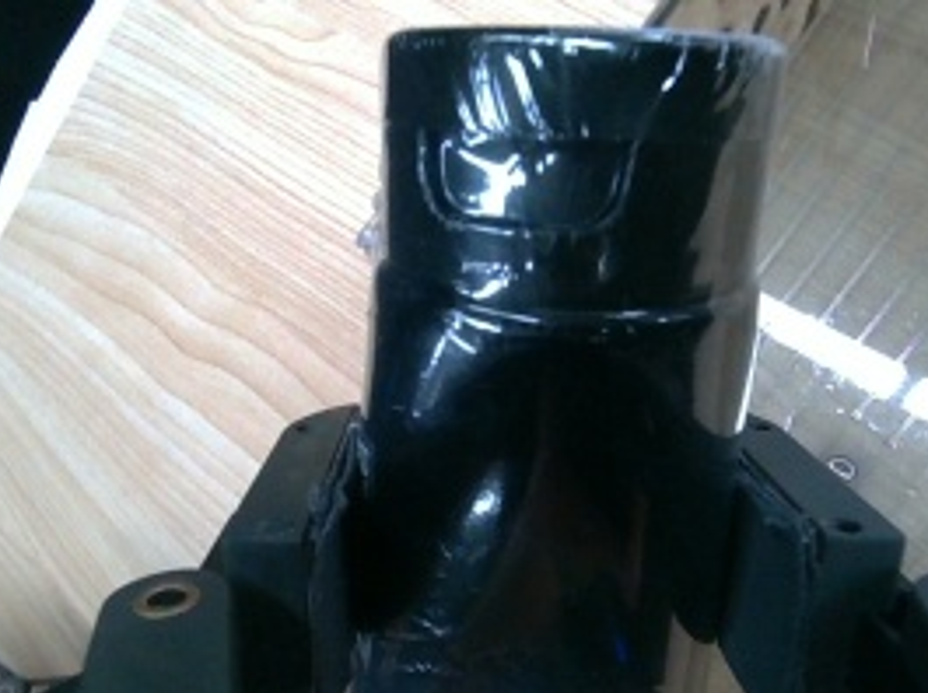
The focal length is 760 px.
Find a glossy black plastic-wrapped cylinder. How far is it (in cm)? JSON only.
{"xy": [562, 341], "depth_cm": 7.0}
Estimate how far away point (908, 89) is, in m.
0.19
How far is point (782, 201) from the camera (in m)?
0.20
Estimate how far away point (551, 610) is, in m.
0.08
